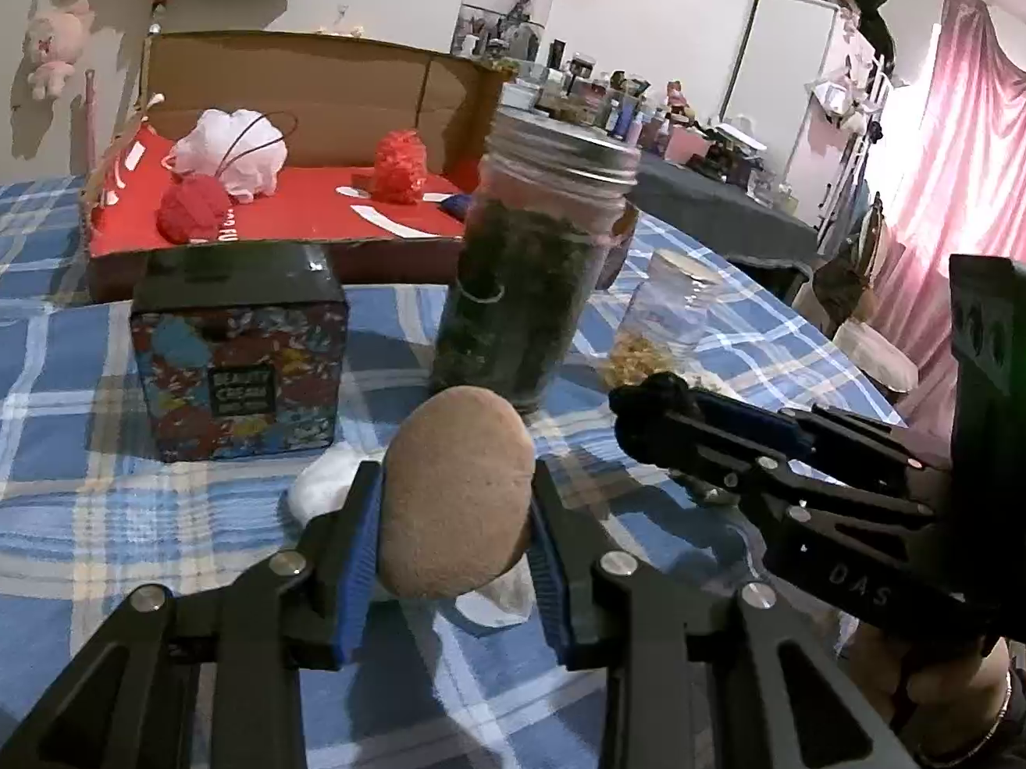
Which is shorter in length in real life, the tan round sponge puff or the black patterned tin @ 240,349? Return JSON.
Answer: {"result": "tan round sponge puff"}
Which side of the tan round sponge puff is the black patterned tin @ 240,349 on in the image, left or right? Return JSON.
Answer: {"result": "left"}
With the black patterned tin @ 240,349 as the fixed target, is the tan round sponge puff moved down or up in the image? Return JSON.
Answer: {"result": "up"}
